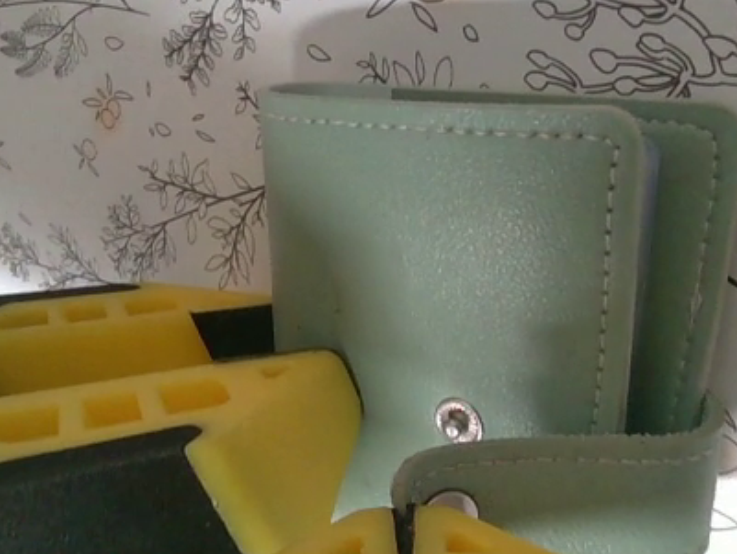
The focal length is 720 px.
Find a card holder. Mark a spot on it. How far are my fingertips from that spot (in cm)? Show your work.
Where the fingertips would meet: pixel (404, 545), depth ≈ 9.3 cm
Card holder: pixel (465, 245), depth ≈ 10.6 cm
Ahead = object depth − fingertip depth = 10.6 − 9.3 = 1.3 cm
Right of the fingertips ≈ 0.9 cm
Down from the fingertips ≈ -3.9 cm
Straight-line distance = √(ahead² + right² + down²) = √(1.3² + 0.9² + (-3.9)²) = 4.2 cm
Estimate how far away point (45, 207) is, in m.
0.203
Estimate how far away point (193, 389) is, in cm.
11.2
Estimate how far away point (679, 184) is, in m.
0.102
